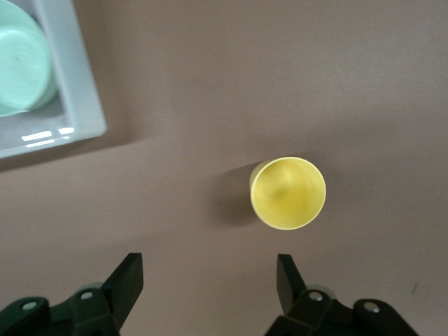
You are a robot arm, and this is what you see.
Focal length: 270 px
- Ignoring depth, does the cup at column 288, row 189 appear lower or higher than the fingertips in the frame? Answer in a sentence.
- In the frame, the cup at column 288, row 189 appears higher than the fingertips.
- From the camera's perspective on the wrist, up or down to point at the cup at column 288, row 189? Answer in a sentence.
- Go up.
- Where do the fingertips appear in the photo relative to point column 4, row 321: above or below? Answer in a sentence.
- In the photo, the fingertips are above point column 4, row 321.
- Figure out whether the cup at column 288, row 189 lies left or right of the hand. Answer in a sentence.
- I'd say right.
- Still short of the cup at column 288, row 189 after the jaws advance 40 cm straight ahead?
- no
